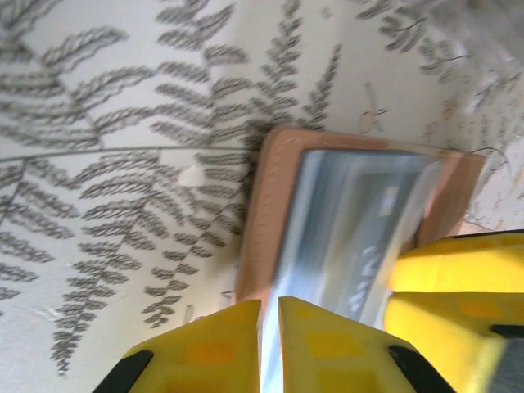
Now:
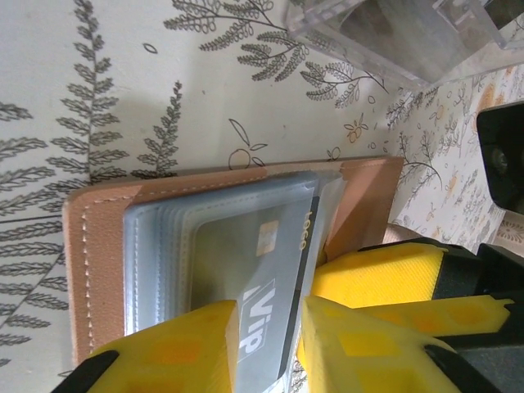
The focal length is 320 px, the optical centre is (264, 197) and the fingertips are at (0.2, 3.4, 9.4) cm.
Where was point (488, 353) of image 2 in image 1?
out of view
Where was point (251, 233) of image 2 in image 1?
[381, 194]
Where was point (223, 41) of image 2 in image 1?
[372, 12]
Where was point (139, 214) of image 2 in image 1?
[314, 158]
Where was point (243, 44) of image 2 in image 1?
[385, 16]
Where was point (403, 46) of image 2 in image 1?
[512, 25]
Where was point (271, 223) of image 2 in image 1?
[394, 188]
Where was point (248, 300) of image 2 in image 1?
[365, 257]
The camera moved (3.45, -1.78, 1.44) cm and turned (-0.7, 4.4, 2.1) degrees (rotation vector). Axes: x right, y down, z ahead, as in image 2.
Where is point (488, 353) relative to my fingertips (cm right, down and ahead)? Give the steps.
Match in image 1: out of view, so can't triangulate
Depth by eye ≈ 7.8 cm
Right of the camera = (x - centre x) * depth / focal length = (488 - 264) * 7.8 / 320 = 5.5 cm
Down from the camera = (y - centre y) * depth / focal length = (353 - 197) * 7.8 / 320 = 3.8 cm
Offset = (right, down, depth) - fingertips = (5.5, 3.8, 7.8) - (0.2, 3.4, 9.4) = (5.3, 0.4, -1.6) cm
Between the fingers? no
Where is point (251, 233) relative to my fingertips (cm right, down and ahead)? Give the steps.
Match in image 1: (381, 194)
Lens distortion: small
Corrected for the turn = (381, 194) rotated by (0.7, -4.4, -2.1) degrees = (354, 186)
Shift in x = 354 - 251 = 103 px
Pixels from centre = 354 - 264 = 90 px
Depth = (focal length * move right - pixels from centre * move ahead) / shift = (320 * 3.45 - 90 * 1.44) / 103 = (1104 - 129.6) / 103 = 974.4 / 103 = 9.5 cm
Right of the camera = (x - centre x) * depth / focal length = (251 - 264) * 9.5 / 320 = -0.4 cm
Down from the camera = (y - centre y) * depth / focal length = (233 - 197) * 9.5 / 320 = 1.1 cm
Offset = (right, down, depth) - fingertips = (-0.4, 1.1, 9.5) - (0.2, 3.4, 9.4) = (-0.6, -2.3, 0.1) cm
Between the fingers? no
